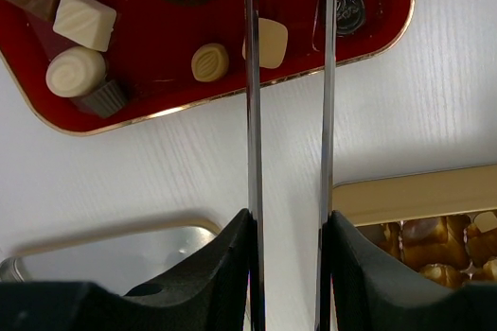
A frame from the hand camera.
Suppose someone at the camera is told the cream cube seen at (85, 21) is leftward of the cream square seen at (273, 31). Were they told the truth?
Yes
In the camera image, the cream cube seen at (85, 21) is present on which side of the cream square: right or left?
Left
